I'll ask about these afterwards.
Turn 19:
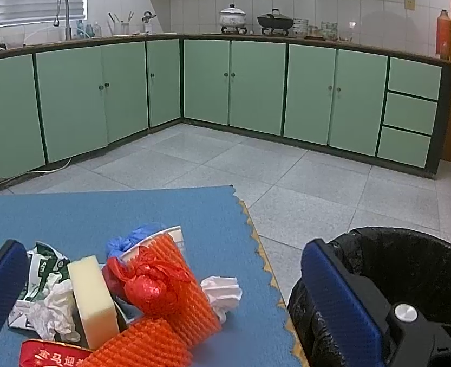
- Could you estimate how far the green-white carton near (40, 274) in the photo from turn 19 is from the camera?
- 0.390 m.
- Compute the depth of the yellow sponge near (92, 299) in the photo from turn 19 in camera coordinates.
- 0.298 m.
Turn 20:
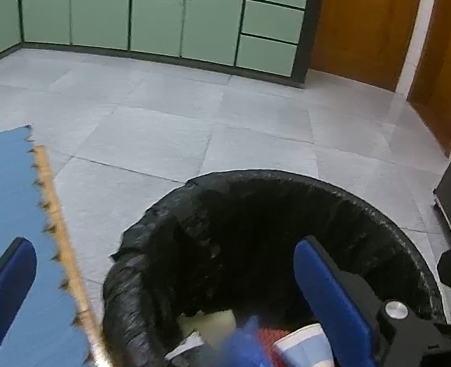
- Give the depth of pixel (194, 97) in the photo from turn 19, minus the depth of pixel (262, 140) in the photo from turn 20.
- 1.274 m.
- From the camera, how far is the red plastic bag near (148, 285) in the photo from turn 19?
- 0.320 m.
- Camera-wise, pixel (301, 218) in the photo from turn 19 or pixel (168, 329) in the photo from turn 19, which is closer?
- Pixel (168, 329) in the photo from turn 19.
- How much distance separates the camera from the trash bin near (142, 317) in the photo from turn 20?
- 0.241 m.
